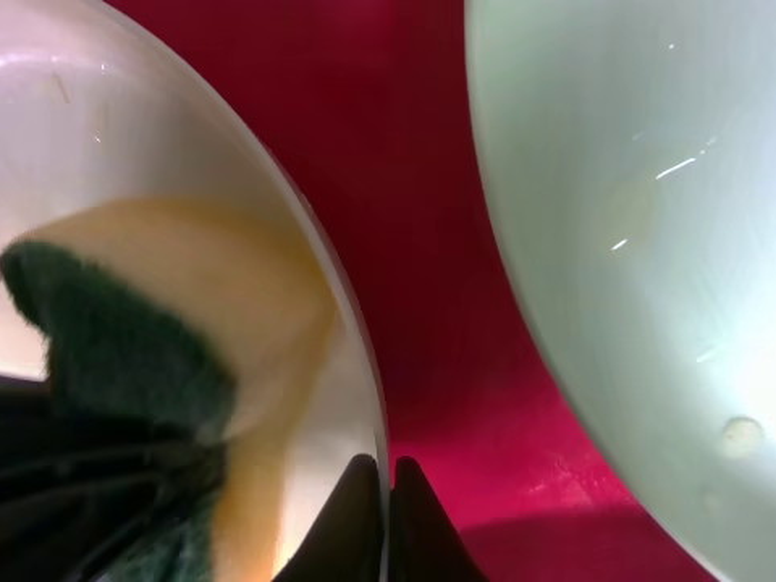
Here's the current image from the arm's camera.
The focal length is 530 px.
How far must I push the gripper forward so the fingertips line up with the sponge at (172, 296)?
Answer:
About 1.6 centimetres along the axis.
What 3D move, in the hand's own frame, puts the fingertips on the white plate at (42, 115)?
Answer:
It's 7.8 centimetres left, 5.8 centimetres up and 5.2 centimetres forward in the gripper's frame.
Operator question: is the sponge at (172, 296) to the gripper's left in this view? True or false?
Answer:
True
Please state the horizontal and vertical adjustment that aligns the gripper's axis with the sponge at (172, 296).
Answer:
In the gripper's own frame, pointing the fingers straight at the sponge at (172, 296) calls for a shift of 3.9 centimetres left and 2.9 centimetres up.
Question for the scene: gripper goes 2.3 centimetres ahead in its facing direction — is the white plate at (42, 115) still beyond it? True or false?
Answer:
True
